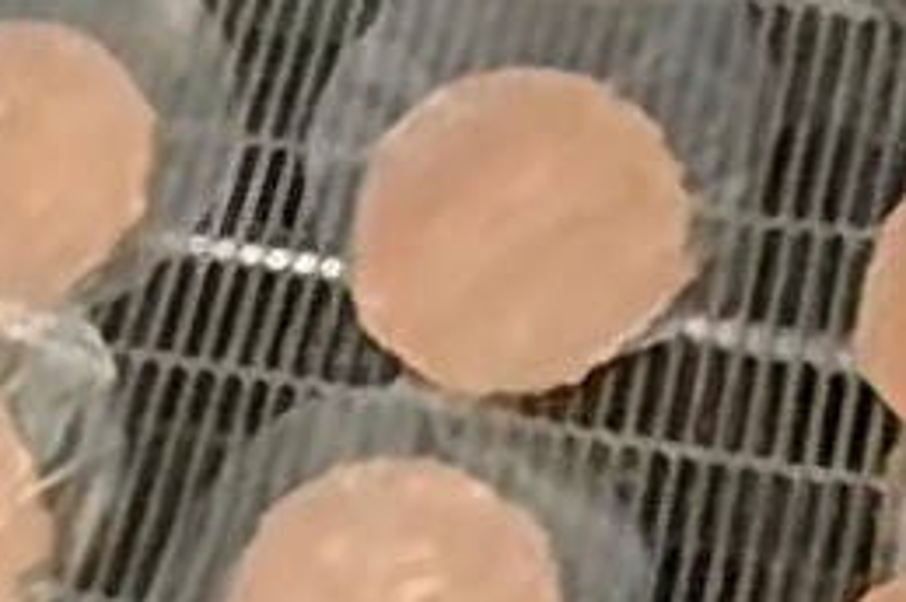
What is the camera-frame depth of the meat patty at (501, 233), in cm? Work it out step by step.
Edges: (348, 238), (698, 238)
Real span across the line of sight ≈ 8.9 cm
Apparent span = 698 - 348 = 350 px
Focal length ≈ 2750 px
Depth = focal length · real span / apparent span = 2750 · 8.9 / 350 = 69.9 cm
